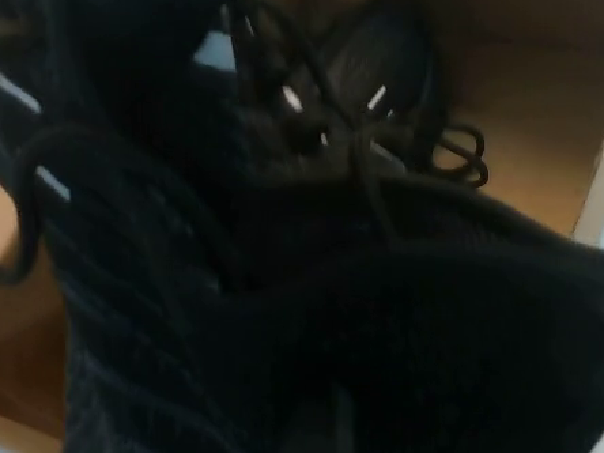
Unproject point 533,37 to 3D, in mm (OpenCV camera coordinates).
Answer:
(128, -105, 476)

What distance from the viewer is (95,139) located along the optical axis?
14.1 cm

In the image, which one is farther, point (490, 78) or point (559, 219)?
point (490, 78)

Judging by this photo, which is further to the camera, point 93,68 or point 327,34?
point 327,34

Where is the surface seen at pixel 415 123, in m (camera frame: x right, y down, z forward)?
(0.058, -0.053, 0.434)

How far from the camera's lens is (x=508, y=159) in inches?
17.49

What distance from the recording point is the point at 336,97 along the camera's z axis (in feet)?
1.302

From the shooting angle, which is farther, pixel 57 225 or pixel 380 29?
pixel 380 29

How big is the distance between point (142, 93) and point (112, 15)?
0.017 metres

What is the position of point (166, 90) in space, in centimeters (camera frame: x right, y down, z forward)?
(-2.4, -2.4, 14.5)

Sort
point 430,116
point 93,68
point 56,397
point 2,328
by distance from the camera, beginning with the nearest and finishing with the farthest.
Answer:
1. point 93,68
2. point 2,328
3. point 56,397
4. point 430,116

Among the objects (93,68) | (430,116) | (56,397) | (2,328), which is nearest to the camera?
(93,68)

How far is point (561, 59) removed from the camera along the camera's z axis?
1.543 ft

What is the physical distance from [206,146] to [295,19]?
38.0cm

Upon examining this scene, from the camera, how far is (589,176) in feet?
1.400

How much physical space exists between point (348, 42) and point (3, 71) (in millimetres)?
319

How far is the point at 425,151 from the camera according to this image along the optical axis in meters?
0.441

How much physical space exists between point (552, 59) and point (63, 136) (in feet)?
1.256

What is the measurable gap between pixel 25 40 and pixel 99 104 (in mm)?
17

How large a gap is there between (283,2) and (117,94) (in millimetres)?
376

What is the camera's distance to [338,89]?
1.398 feet

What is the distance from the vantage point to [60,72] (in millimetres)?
139

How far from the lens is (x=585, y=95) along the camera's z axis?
45.3 centimetres
